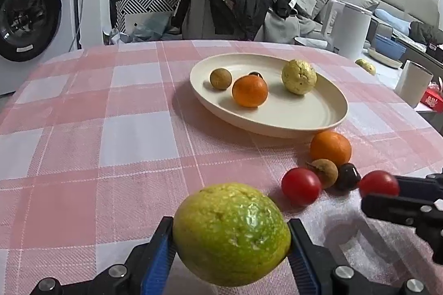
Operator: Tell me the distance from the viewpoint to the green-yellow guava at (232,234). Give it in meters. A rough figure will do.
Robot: About 0.09 m from the camera.
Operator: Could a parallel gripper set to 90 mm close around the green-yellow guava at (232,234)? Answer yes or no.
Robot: yes
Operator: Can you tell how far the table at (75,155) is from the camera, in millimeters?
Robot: Roughly 241 mm from the viewpoint.
